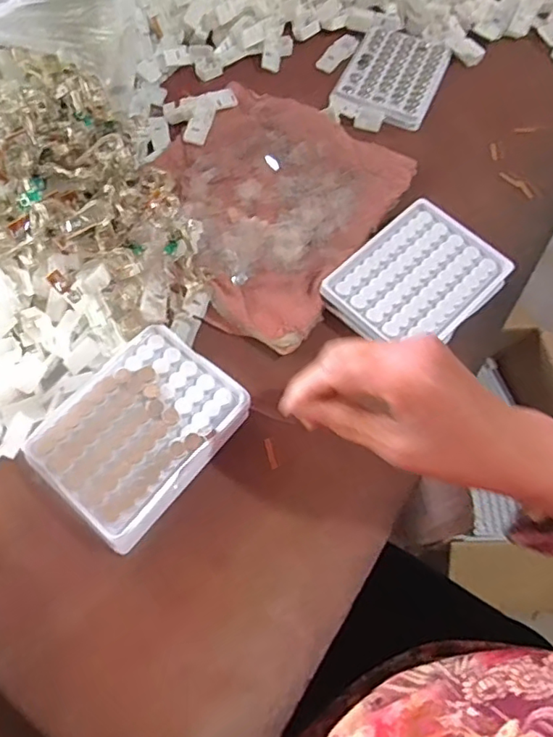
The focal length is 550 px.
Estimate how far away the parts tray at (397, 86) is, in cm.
57.2
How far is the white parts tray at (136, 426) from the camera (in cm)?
38.3
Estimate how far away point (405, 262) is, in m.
0.431
